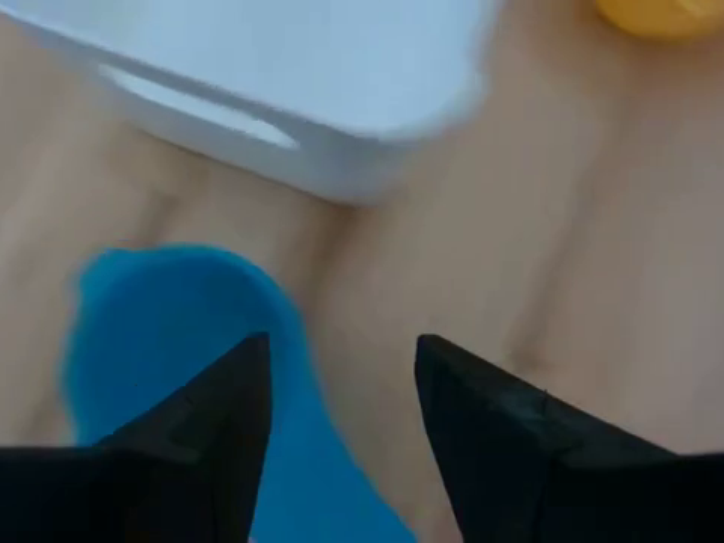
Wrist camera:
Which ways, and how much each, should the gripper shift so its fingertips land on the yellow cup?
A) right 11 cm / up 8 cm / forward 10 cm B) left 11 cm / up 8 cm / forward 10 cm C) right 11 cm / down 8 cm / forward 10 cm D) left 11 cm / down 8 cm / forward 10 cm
A)
